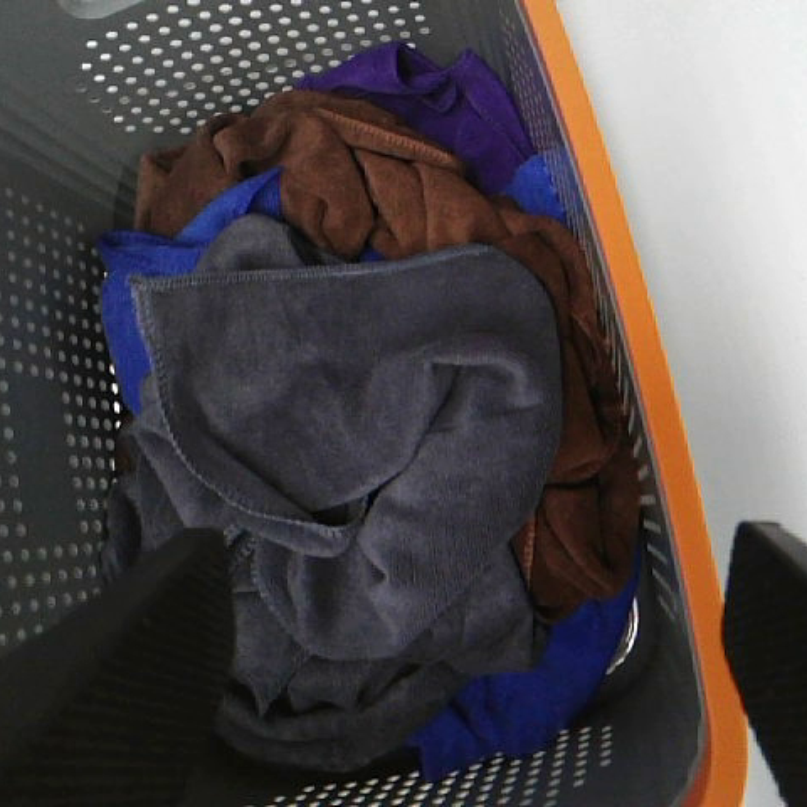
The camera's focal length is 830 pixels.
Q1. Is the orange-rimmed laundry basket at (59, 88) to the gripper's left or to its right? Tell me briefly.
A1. For alignment with the orange-rimmed laundry basket at (59, 88), the direction of travel is left.

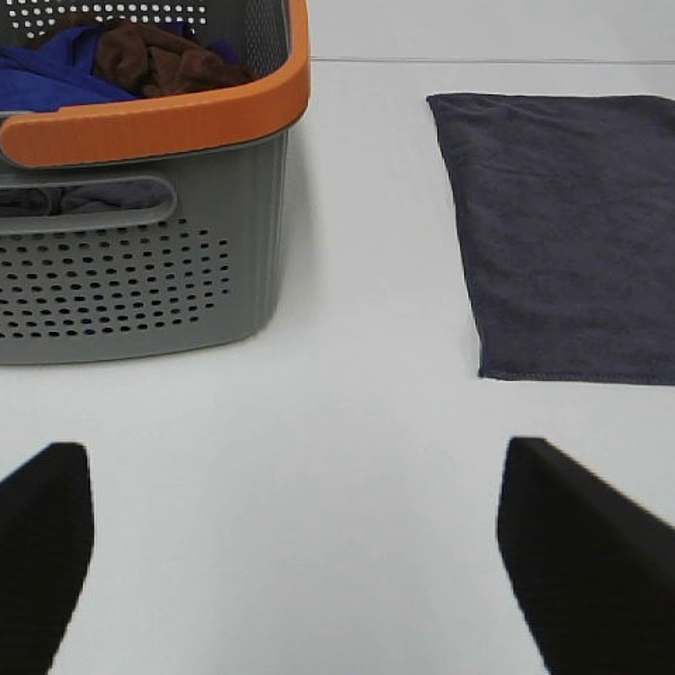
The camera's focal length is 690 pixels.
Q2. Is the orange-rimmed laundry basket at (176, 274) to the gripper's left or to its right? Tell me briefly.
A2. For alignment with the orange-rimmed laundry basket at (176, 274), the direction of travel is left.

